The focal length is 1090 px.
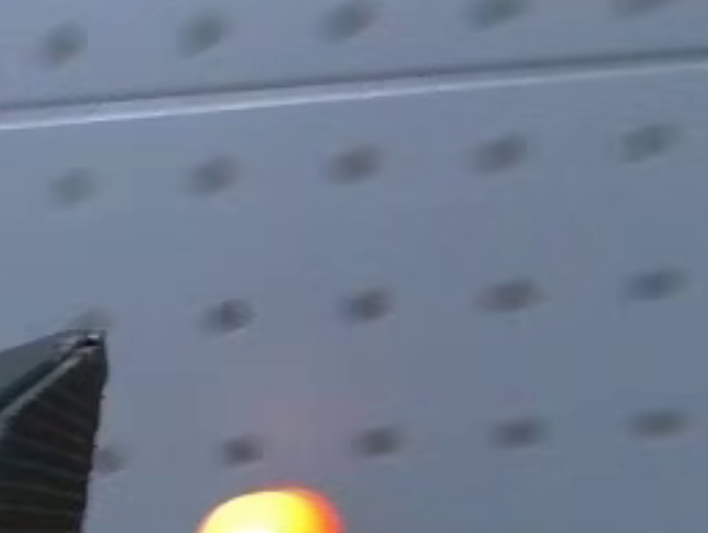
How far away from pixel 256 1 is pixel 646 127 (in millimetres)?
74

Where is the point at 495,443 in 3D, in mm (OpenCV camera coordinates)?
(26, 33, 200)

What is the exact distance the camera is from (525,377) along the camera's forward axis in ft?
0.654

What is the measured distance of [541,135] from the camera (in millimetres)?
196

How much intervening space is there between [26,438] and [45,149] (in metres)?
0.129

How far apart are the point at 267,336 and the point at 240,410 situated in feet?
0.049

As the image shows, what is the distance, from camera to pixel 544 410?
0.199 meters

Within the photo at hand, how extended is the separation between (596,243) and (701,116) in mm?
29

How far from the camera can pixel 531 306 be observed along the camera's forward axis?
0.651ft

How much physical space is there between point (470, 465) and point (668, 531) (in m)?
0.037

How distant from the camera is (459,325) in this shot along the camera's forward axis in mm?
200

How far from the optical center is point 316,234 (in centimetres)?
20.1

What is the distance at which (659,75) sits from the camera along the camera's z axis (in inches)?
7.61

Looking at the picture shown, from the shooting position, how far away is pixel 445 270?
7.85 inches

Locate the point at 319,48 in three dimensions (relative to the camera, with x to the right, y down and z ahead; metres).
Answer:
(-0.006, -0.040, 0.199)

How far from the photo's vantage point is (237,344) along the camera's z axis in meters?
0.203

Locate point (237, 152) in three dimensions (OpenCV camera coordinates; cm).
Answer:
(-2.2, -2.1, 20.0)

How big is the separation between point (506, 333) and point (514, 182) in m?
0.028
